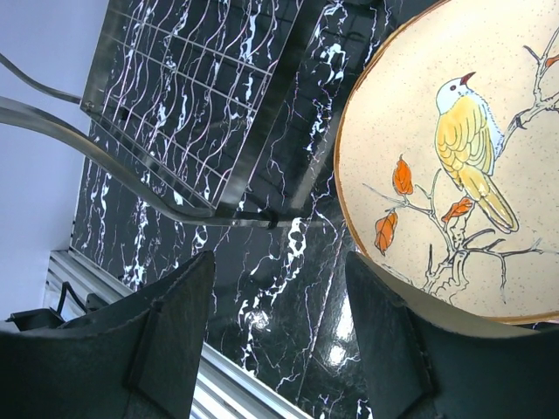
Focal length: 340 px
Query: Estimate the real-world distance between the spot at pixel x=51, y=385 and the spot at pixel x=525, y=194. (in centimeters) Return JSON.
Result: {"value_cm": 22.2}
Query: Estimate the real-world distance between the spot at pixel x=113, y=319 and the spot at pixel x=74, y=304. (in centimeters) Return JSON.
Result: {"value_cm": 71.2}
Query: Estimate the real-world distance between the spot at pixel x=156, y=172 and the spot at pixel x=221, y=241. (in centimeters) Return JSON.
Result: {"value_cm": 18.0}
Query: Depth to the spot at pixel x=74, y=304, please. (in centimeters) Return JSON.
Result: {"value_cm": 66.4}
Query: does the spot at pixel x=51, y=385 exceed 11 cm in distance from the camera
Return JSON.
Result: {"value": false}
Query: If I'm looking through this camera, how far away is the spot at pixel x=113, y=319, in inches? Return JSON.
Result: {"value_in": 3.0}
